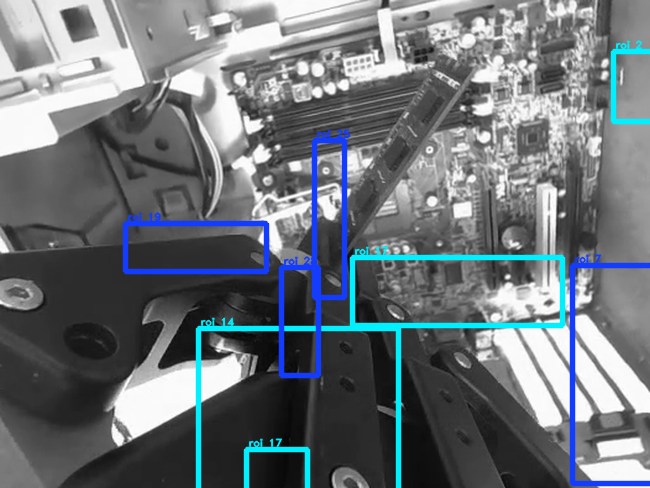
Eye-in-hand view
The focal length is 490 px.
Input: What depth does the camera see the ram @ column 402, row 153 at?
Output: About 14.3 centimeters.
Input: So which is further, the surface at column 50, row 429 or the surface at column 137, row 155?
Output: The surface at column 137, row 155.
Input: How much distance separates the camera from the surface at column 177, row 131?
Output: About 35.5 centimeters.
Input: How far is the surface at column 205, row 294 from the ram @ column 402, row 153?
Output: About 7.4 centimeters.
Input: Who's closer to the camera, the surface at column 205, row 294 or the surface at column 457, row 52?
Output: The surface at column 205, row 294.
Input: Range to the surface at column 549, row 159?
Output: About 35.5 centimeters.
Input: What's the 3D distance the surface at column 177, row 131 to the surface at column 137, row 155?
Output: About 3.7 centimeters.
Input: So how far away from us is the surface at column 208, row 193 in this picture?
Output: About 35.7 centimeters.
